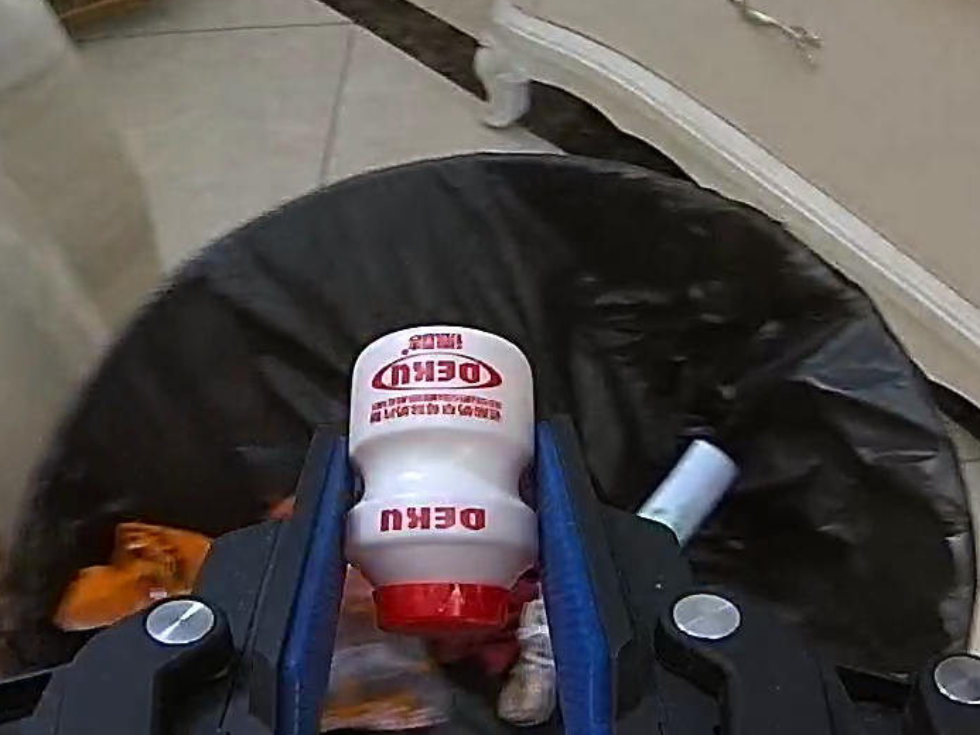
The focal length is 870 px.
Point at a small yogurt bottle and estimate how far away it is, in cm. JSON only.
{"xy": [441, 481], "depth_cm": 10.4}
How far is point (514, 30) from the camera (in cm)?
101.1
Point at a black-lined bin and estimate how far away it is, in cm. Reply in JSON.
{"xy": [782, 279], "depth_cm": 26.8}
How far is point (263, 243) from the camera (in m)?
0.296
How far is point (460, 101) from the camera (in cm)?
121.0
